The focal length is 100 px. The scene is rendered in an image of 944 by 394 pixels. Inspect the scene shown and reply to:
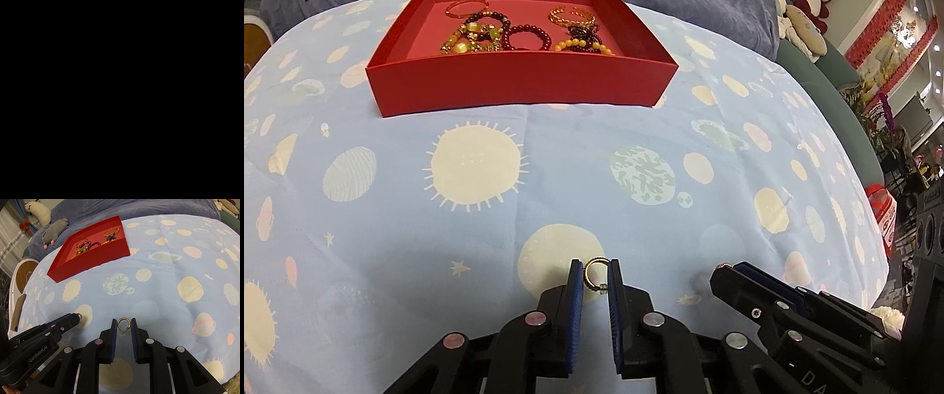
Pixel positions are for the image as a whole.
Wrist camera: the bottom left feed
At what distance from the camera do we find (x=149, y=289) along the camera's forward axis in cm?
16.2

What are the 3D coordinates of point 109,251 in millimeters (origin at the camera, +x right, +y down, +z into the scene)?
(-24, -99, 208)

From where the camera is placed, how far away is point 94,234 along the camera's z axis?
36.7cm

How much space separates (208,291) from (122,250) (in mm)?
190

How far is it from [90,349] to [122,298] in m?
0.113

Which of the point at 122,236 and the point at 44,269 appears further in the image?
the point at 44,269

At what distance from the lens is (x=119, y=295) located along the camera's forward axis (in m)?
0.176

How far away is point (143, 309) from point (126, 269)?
0.096m

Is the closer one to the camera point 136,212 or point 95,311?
point 95,311

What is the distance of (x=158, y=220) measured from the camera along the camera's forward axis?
0.953 ft

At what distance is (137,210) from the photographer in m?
0.605

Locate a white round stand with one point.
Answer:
(23,273)

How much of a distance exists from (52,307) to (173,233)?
0.396 meters

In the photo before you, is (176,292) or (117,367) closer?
(117,367)

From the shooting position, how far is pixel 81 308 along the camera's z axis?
192mm

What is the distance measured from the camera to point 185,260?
16.6cm

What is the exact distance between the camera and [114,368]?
0.119 metres

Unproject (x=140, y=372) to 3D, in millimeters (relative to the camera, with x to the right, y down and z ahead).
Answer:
(27, 101, 106)
